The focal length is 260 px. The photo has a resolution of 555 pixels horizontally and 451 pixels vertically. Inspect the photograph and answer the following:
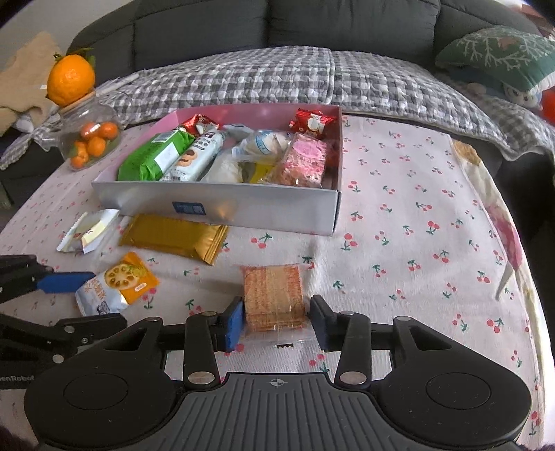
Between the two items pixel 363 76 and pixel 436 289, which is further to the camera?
pixel 363 76

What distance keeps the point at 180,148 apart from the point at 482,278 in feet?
1.114

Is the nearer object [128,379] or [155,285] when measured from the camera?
[128,379]

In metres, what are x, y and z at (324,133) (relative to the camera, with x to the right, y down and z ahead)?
(0.055, -0.127, 0.289)

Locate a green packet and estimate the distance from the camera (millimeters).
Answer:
[156,156], 248 millimeters

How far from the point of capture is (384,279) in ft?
0.579

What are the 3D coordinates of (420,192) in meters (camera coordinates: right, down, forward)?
(0.150, -0.050, 0.242)

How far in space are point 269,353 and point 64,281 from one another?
0.571 ft

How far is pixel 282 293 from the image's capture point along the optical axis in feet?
0.439

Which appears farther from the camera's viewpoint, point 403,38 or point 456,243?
point 403,38

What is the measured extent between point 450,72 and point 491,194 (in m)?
0.610

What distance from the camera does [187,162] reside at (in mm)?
252

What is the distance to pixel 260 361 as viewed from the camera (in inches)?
5.62

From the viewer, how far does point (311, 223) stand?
20.2cm

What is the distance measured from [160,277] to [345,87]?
1.235ft

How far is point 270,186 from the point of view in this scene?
0.602ft

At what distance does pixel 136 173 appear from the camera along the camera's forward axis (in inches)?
9.23

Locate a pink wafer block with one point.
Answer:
(305, 160)

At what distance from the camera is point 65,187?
33.0 cm
